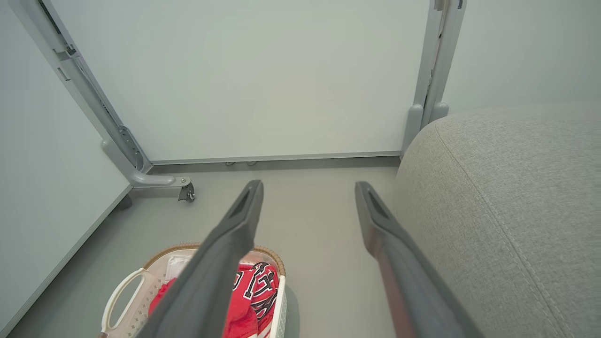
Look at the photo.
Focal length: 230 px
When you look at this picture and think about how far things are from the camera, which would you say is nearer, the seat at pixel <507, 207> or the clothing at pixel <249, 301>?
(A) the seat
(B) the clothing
(A) the seat
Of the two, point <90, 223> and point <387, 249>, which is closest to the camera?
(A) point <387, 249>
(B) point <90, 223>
(A) point <387, 249>
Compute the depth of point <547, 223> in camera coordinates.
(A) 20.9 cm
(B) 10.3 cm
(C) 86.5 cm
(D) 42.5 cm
(A) 20.9 cm
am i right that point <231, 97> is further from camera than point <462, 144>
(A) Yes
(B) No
(A) Yes
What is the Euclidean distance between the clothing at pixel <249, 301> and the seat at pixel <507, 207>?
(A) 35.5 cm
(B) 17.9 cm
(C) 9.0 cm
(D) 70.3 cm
(A) 35.5 cm
